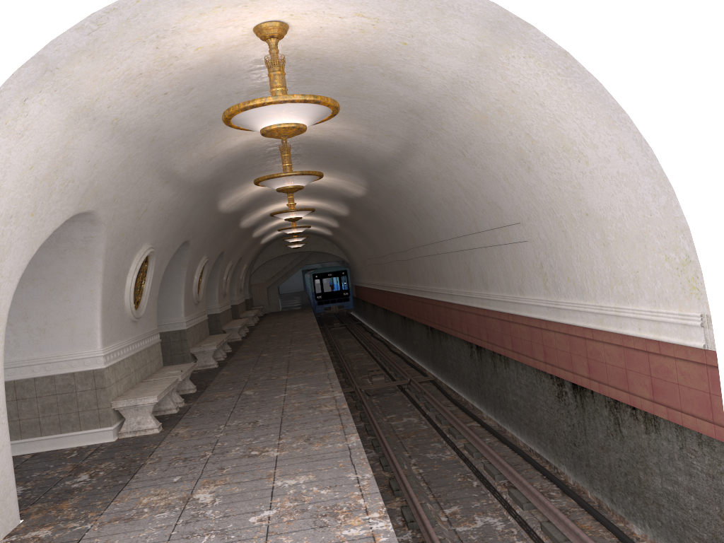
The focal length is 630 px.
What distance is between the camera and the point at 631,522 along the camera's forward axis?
6299 mm

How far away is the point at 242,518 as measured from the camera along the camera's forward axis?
16.4 feet

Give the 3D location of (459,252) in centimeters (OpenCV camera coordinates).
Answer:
(169, -32, 1084)

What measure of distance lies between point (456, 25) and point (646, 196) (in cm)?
198

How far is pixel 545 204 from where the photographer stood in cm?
663

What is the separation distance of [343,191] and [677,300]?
35.8ft

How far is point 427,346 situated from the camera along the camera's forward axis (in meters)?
16.0

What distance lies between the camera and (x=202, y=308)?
16917mm

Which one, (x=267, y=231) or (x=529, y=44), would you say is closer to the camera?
(x=529, y=44)

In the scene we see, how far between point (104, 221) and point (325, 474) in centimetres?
404

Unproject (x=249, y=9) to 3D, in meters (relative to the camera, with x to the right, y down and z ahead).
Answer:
(-0.89, -2.06, 4.94)

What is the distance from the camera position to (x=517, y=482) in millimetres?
7497

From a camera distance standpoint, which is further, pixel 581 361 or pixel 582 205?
pixel 581 361

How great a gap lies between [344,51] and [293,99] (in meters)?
1.37

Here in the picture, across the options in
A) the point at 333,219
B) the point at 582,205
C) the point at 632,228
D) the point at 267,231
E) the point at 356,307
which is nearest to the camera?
the point at 632,228

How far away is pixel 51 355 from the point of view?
26.9 feet

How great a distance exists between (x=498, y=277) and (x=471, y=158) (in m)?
2.25

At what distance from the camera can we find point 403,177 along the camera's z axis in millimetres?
10664

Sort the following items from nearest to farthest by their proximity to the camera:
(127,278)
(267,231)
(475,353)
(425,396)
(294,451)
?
(294,451) → (127,278) → (475,353) → (425,396) → (267,231)

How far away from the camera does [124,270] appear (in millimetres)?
9090

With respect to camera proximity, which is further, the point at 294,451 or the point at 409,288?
the point at 409,288

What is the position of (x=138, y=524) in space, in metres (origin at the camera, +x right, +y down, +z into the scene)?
(-1.84, 2.08, 5.15)

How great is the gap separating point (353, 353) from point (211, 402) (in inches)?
487
